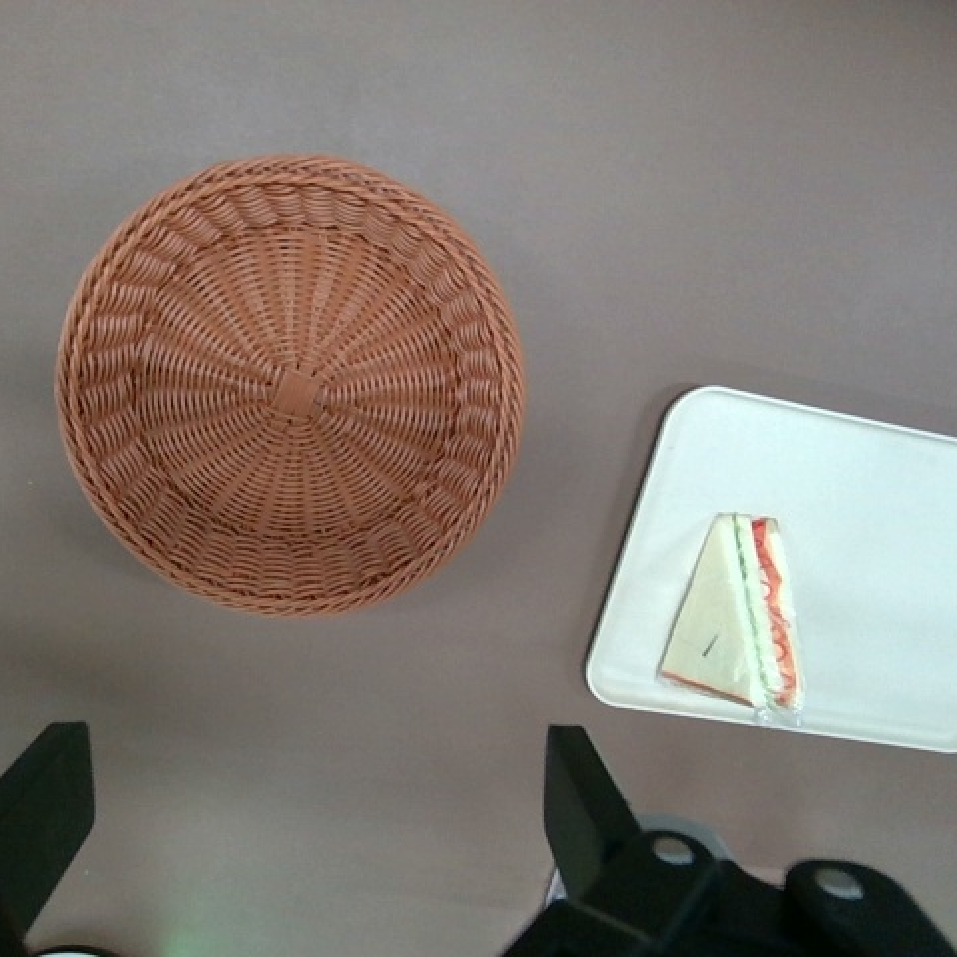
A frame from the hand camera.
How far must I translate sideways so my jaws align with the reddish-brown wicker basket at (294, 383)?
left: 0.045 meters

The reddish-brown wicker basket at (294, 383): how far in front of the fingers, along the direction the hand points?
0.371 meters

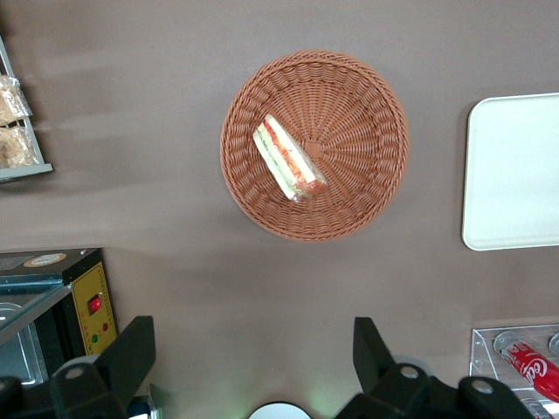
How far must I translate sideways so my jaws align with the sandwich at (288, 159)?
right: 0.024 meters

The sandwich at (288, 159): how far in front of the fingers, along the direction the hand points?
0.336 meters

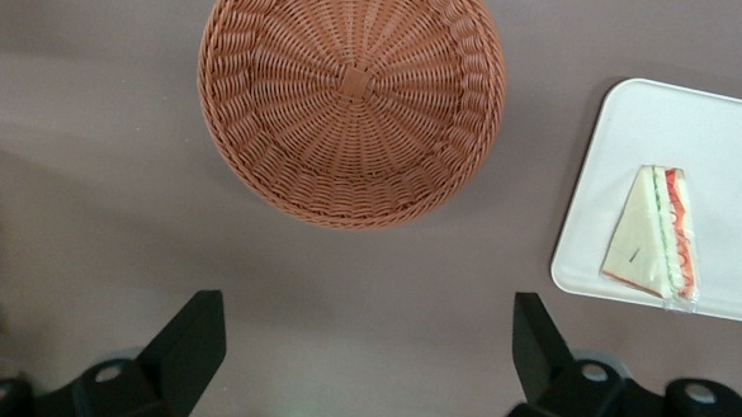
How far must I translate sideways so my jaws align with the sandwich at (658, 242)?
right: 0.272 meters

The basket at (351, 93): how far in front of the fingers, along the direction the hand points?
0.356 meters

